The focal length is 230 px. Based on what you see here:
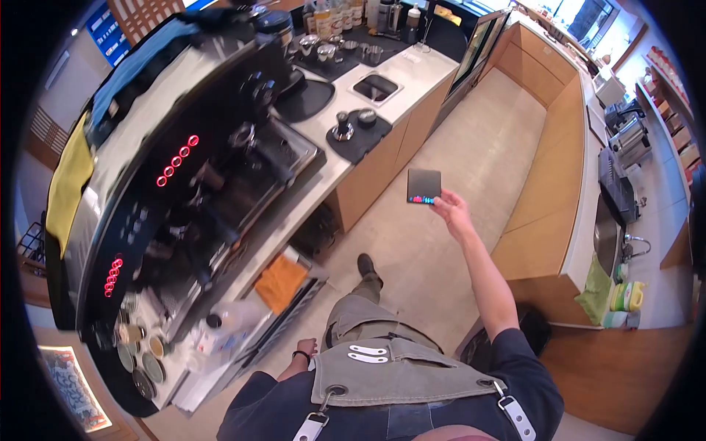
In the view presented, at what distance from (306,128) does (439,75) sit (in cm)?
62.2

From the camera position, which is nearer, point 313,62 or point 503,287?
point 503,287

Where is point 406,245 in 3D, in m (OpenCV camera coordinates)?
(0.295, 0.152, 1.483)

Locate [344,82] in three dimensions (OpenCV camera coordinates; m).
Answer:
(-0.069, -0.534, 0.746)

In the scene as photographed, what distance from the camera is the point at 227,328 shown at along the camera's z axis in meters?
0.437

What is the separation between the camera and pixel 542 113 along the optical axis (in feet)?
6.300

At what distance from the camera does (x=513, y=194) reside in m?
1.653

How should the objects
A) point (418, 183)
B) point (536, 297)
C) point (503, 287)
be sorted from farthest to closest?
point (536, 297) → point (418, 183) → point (503, 287)

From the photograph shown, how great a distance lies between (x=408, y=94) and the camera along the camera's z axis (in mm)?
744

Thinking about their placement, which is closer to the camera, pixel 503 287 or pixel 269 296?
pixel 503 287

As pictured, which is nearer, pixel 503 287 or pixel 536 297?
pixel 503 287

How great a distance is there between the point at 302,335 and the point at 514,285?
3.816ft

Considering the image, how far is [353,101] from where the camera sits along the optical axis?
0.732 m

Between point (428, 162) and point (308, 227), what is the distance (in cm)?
108.5

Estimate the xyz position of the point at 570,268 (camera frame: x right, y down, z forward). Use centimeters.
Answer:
(81.6, 18.1, 58.7)

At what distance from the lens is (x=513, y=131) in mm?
1905

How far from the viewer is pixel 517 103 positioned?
6.523ft

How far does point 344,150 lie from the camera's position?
0.675m

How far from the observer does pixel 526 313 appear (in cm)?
84.4

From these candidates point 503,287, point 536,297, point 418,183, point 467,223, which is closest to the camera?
point 503,287

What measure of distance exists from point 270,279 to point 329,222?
0.590 metres

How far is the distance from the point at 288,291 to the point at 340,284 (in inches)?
30.71

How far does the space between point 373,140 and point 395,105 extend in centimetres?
17.6
